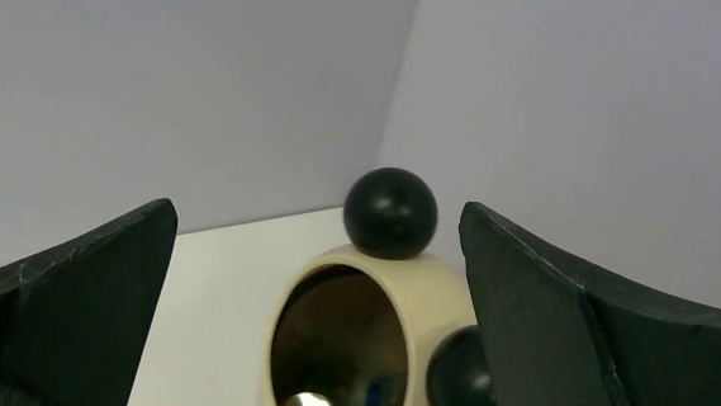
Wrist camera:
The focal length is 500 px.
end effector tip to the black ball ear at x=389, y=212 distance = 22.0 centimetres
